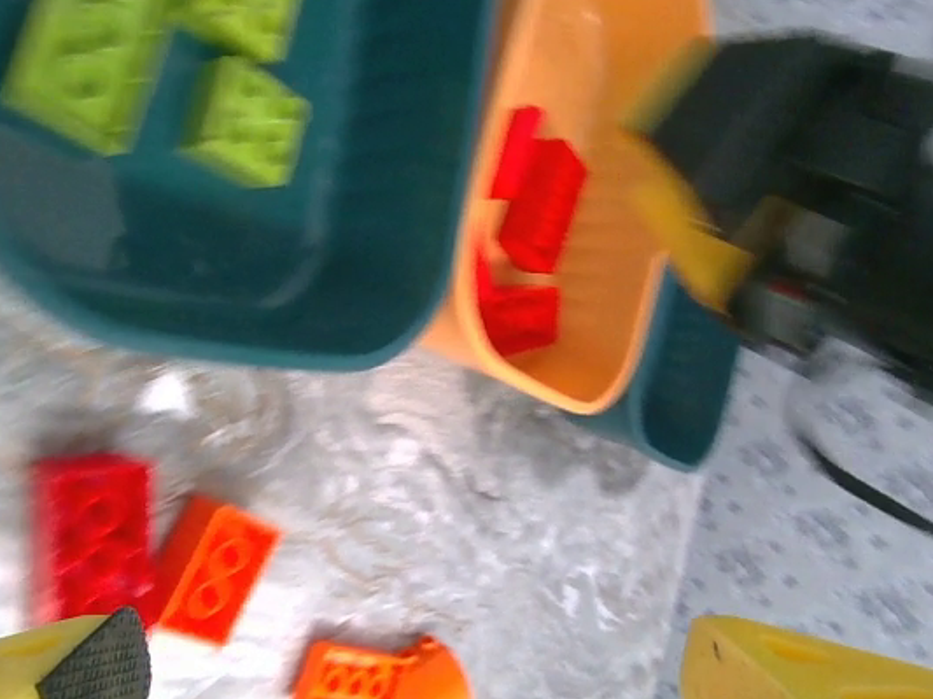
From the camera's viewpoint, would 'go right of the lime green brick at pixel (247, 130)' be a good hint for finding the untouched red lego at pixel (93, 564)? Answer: no
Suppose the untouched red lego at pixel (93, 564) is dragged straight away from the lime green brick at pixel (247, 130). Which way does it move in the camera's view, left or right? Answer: left
